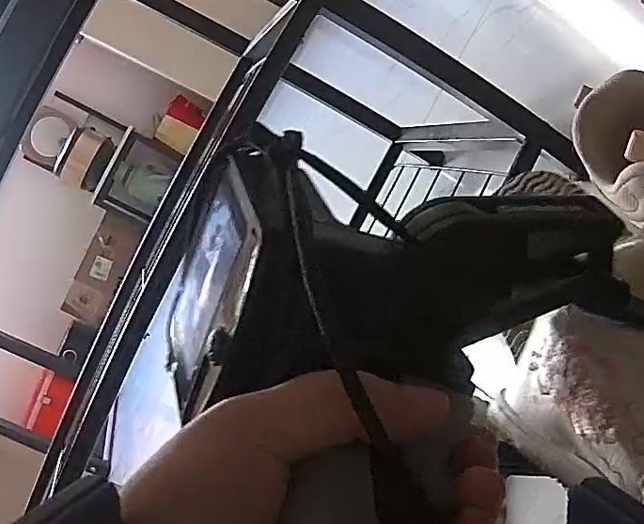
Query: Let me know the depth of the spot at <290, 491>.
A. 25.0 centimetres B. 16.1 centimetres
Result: B
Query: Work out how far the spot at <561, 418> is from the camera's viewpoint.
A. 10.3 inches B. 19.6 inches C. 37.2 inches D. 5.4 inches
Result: A
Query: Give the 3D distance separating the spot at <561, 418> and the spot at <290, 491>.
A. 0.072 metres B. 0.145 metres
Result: B
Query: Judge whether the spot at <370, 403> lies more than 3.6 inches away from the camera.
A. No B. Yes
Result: B
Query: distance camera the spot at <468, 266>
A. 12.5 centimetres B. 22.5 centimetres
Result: B
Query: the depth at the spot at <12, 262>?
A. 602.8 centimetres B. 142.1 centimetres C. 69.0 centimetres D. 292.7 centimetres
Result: D
